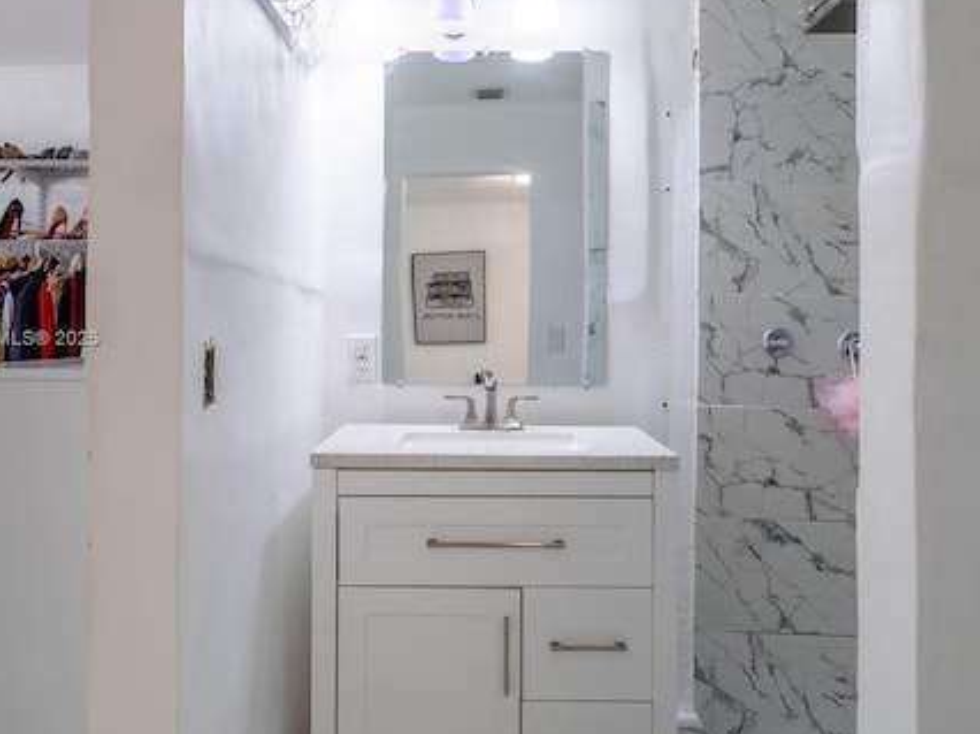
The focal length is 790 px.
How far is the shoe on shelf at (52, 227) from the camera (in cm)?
370.9
